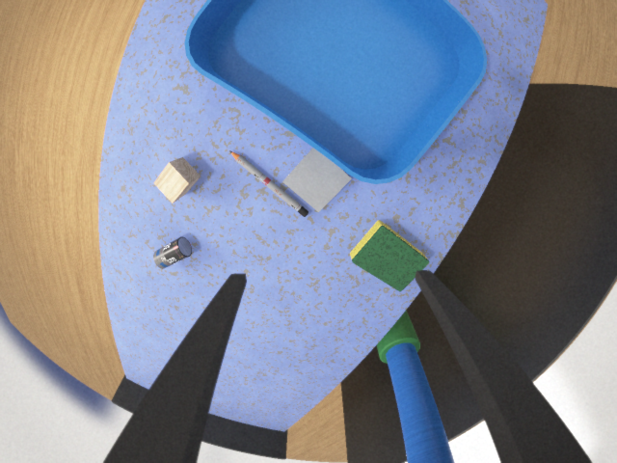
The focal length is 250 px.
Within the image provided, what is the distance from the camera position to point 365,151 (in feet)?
0.996

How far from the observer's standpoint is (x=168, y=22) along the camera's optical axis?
0.221m

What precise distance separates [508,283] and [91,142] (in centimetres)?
185.3

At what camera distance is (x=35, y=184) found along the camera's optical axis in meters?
1.024

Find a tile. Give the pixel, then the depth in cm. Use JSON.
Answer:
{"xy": [316, 179], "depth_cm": 31.7}

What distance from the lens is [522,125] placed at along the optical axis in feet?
1.625

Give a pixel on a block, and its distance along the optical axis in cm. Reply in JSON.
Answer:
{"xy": [176, 179], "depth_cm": 28.2}

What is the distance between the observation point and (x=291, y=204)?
0.328 m

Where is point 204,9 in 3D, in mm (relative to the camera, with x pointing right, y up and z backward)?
(-112, 240, -177)

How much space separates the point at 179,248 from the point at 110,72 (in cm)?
125.5

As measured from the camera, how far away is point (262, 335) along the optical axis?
17.77 inches

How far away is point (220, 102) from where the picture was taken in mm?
278

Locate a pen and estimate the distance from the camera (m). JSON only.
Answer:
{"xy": [270, 184], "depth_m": 0.317}

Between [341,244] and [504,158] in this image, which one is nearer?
[341,244]

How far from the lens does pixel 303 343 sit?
1.512 feet

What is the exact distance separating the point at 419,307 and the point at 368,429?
48.0 centimetres

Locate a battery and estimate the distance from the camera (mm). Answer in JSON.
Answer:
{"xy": [173, 253], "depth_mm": 336}

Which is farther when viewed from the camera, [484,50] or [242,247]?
[242,247]

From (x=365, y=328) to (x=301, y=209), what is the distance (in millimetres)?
267

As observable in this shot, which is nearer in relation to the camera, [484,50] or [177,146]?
[484,50]

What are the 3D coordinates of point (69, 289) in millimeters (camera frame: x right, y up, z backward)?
(-2085, -510, -1429)

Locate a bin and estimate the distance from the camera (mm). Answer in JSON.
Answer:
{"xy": [345, 72], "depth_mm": 261}

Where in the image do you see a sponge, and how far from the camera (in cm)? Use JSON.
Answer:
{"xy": [388, 257], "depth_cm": 34.3}
